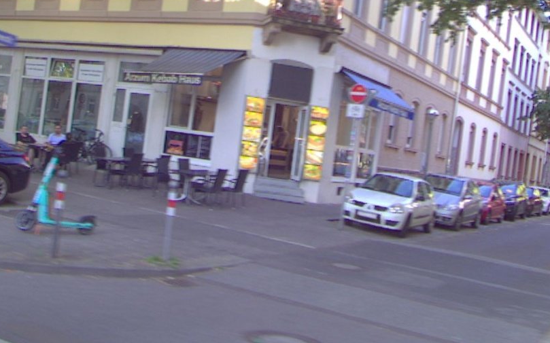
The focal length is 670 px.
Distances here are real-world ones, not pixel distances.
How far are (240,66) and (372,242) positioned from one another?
7.85 meters

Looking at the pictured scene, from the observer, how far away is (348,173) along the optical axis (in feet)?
74.9

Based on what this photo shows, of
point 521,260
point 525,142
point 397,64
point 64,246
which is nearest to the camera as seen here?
point 64,246

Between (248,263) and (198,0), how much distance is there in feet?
41.9

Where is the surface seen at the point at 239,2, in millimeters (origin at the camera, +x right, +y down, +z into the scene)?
(-1048, -4850, 19791)

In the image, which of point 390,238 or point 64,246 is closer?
point 64,246

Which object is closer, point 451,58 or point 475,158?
point 451,58

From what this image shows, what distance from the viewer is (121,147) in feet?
72.0

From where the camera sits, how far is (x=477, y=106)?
36.2 metres

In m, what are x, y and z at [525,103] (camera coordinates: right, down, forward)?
(17.86, -4.71, 48.51)

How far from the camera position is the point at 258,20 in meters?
19.6

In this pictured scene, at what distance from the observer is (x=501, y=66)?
4029 cm

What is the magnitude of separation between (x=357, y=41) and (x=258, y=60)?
373cm

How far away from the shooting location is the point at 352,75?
68.8 ft

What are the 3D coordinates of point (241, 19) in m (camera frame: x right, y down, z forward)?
(-0.99, -4.32, 19.65)

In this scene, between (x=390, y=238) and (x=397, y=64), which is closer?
(x=390, y=238)

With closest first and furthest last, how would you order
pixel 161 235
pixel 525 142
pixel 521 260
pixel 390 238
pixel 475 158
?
pixel 161 235 → pixel 521 260 → pixel 390 238 → pixel 475 158 → pixel 525 142

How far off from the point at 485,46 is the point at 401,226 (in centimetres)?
2317

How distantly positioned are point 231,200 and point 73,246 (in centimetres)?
896

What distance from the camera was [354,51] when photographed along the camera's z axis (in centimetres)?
2160

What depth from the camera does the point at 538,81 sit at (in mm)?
52285

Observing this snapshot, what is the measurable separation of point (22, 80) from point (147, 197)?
37.0 feet

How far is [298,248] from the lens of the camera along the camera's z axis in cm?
1162
